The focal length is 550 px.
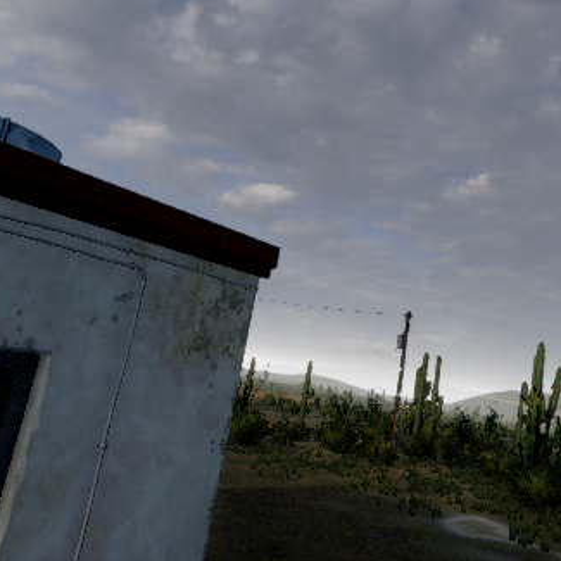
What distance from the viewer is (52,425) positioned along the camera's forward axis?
3442 mm

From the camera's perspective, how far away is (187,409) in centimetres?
404

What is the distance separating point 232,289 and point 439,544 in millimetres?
13230

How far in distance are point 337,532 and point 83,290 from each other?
12.6 metres

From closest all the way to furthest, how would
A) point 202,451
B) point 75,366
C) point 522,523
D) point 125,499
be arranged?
point 75,366 → point 125,499 → point 202,451 → point 522,523

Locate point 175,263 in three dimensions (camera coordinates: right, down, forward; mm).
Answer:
(-678, -122, 3927)

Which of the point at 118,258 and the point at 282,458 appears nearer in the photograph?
the point at 118,258

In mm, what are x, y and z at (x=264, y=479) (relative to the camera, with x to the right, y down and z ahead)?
(-366, 7212, 20925)

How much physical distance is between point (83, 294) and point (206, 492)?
169 cm

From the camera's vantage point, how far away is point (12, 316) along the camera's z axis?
3286mm

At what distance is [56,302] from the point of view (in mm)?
3433

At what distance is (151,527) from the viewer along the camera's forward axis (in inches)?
153

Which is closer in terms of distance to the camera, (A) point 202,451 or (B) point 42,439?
(B) point 42,439

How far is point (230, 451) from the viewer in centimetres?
2585

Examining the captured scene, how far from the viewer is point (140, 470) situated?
12.5 ft

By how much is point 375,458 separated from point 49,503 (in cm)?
2590

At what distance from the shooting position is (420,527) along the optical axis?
1622 cm

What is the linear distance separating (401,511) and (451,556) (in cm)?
489

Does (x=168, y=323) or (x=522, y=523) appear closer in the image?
(x=168, y=323)

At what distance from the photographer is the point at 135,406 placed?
3.78 m

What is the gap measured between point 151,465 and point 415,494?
2076cm

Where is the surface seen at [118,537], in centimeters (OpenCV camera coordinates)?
(-96, 158, 373)

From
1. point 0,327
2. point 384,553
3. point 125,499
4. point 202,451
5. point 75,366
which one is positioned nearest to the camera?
point 0,327
